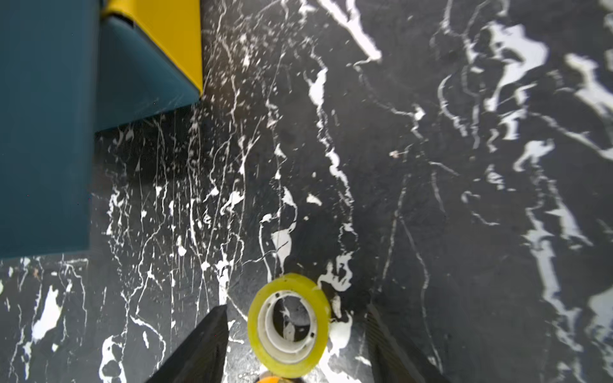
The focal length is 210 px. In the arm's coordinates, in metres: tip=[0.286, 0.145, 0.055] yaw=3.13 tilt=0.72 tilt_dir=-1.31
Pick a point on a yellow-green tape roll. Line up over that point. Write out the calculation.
Yellow-green tape roll: pixel (288, 281)
Spot straight below the gripper: (309, 301)
Error right in the image ≈ -0.013 m
Error up in the image ≈ 0.009 m
Image right, in the arm's axes = (cos(yaw), sin(yaw)) = (cos(3.13), sin(3.13)) = (-1.000, 0.012)
Image up, in the arm's axes = (-sin(yaw), cos(yaw)) = (-0.012, -1.000)
Move = error right × image right + error up × image up = -0.013 × (-1.000, 0.012) + 0.009 × (-0.012, -1.000) = (0.013, -0.009) m
Target = tip + move = (0.286, 0.145) + (0.013, -0.009) = (0.299, 0.136) m
Length of the move = √(0.013² + (-0.009)²) = 0.016 m
Lined up before the move (within 0.02 m)? 0.016 < 0.02, so yes
